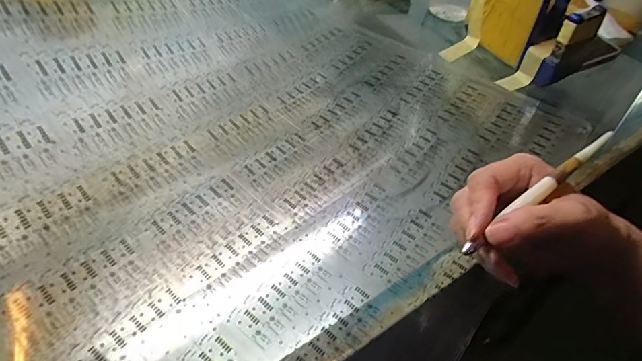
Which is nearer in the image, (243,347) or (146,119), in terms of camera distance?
(243,347)

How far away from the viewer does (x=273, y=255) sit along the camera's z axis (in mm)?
326

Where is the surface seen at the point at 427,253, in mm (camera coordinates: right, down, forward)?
(80, 55, 344)

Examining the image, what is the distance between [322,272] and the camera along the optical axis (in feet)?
1.068

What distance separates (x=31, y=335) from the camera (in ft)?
0.790

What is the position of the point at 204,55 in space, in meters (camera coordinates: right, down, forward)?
(-0.107, -0.115, 0.432)

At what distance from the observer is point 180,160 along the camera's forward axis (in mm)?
352

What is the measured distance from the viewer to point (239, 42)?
47.0 cm

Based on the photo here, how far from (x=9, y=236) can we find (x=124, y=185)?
76 mm

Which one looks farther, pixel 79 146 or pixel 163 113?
pixel 163 113

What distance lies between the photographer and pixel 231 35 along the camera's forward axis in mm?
469

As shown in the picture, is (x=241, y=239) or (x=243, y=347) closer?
(x=243, y=347)

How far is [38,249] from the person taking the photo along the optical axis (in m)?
0.262

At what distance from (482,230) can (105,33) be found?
31.3cm

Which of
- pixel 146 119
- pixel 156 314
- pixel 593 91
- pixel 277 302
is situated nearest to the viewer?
pixel 156 314

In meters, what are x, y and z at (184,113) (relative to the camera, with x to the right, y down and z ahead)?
(-0.111, -0.054, 0.379)

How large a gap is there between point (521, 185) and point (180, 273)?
0.744 ft

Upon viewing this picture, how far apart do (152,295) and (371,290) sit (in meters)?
0.143

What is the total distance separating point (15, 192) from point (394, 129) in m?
0.300

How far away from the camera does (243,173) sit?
369 mm

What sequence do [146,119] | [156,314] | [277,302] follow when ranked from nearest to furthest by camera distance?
[156,314], [277,302], [146,119]

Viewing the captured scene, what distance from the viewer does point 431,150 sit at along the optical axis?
41.6cm

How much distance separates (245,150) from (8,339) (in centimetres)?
20.9
